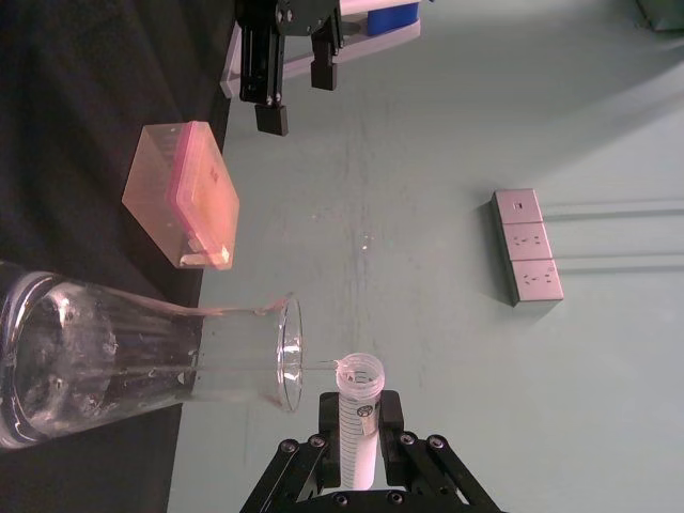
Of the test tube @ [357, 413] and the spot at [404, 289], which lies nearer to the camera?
the test tube @ [357, 413]
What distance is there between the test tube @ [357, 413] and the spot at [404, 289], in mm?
About 705 millimeters apart.
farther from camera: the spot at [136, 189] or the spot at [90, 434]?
the spot at [136, 189]
